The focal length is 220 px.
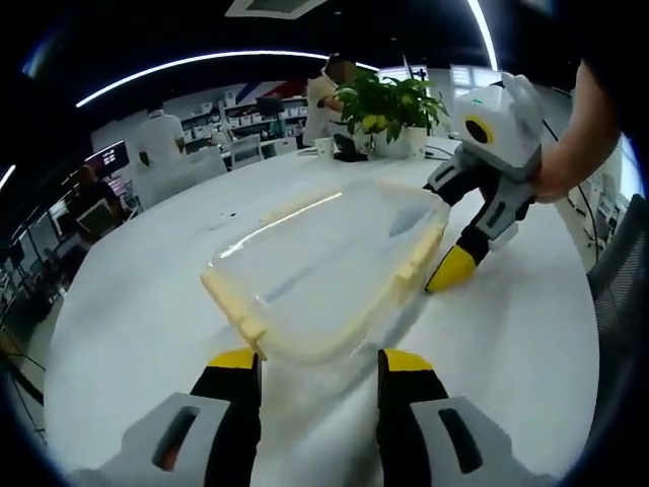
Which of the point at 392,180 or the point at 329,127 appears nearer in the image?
the point at 392,180

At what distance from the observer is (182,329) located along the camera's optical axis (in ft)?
0.538

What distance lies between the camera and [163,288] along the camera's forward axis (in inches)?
8.61

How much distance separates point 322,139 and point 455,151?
586 millimetres

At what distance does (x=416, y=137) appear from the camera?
55.6cm

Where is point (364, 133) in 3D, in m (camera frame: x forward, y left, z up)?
(0.674, -0.157, 0.421)

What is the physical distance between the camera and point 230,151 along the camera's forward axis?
251.1cm

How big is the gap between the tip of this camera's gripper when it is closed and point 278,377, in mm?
43

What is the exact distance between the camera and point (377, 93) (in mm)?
509

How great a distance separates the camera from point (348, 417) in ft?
0.318

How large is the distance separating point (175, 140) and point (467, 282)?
255.7 cm

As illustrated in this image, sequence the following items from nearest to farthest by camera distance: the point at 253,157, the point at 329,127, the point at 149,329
the point at 149,329 → the point at 329,127 → the point at 253,157

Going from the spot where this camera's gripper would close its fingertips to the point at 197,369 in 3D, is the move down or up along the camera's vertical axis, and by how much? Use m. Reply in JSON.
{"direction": "down", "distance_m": 0.042}

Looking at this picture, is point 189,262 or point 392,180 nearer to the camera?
point 189,262

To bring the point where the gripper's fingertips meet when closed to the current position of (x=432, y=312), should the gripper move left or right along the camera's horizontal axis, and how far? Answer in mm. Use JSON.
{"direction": "right", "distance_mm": 92}

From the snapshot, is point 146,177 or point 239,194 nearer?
point 239,194

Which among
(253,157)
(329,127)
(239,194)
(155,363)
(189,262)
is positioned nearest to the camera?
(155,363)

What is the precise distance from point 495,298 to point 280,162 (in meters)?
0.846

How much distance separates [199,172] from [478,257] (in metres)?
1.031

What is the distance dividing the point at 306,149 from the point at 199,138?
15.586ft

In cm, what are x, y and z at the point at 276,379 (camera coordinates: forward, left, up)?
(12.3, 3.0, -8.6)

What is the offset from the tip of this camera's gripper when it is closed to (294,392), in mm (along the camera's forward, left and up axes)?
(-9, 14, -39)

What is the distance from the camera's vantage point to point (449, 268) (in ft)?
0.485

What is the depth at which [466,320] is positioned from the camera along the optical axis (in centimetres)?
13.6

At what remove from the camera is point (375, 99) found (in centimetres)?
52.2

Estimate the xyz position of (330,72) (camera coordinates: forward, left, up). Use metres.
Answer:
(1.126, -0.067, 1.263)

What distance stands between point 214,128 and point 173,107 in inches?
56.74
